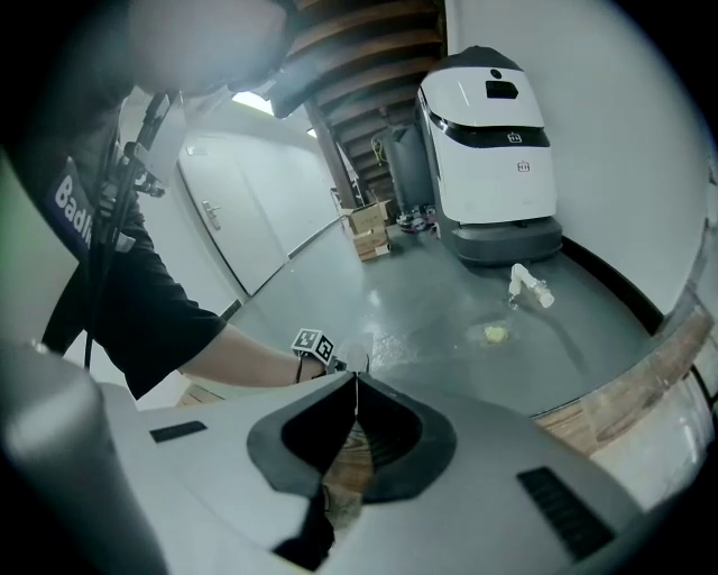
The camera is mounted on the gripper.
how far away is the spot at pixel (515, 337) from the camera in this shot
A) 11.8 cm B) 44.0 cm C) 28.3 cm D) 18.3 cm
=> B)
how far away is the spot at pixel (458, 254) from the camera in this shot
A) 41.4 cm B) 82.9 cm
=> B)
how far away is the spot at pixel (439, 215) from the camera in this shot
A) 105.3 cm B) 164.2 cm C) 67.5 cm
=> A)
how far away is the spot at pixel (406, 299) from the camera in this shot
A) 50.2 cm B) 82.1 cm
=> B)
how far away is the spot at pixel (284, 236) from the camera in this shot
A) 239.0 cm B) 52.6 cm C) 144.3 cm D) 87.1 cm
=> A)
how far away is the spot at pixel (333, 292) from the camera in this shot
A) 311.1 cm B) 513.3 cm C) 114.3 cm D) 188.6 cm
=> C)
